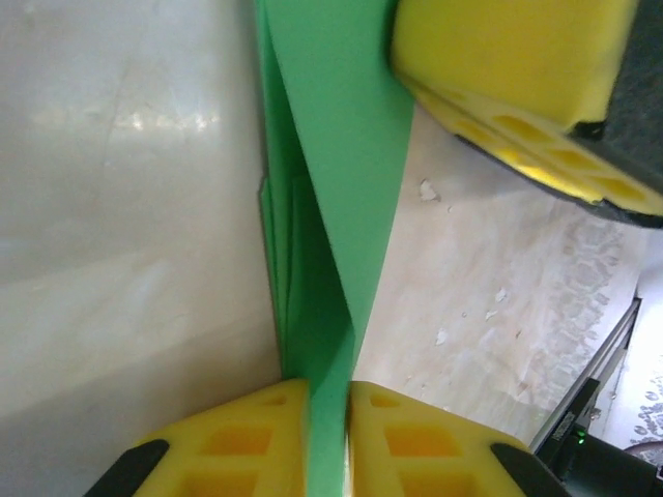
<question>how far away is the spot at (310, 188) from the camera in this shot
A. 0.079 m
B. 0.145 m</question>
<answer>A. 0.079 m</answer>
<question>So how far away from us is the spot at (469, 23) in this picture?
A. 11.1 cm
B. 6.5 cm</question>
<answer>B. 6.5 cm</answer>
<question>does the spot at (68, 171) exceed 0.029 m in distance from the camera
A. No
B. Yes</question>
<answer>B. Yes</answer>
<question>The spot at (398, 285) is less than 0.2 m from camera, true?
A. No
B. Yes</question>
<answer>B. Yes</answer>
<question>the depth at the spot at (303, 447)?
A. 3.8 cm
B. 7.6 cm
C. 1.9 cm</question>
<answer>B. 7.6 cm</answer>
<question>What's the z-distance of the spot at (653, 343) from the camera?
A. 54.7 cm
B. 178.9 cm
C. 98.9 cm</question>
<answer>A. 54.7 cm</answer>
